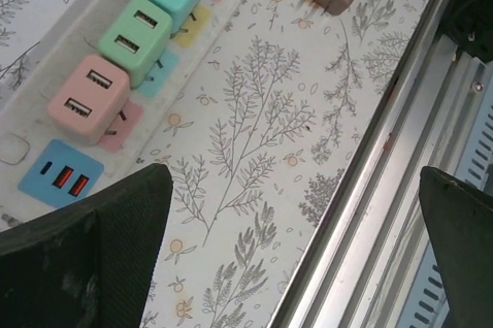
Q: If I rotate the picture 90 degrees clockwise, is the gripper above or below the white power strip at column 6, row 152?
A: below
Q: Would a gripper starting at the right edge of the image have less or more risk of hitting the white power strip than one at the left edge?
A: less
Q: Facing the same way as the lens, would the teal plug at column 136, row 38 be off to your right or left?
A: left
Q: From the wrist camera's view, which side of the pink plug at column 91, row 98 faces toward the gripper: left or right?
A: right
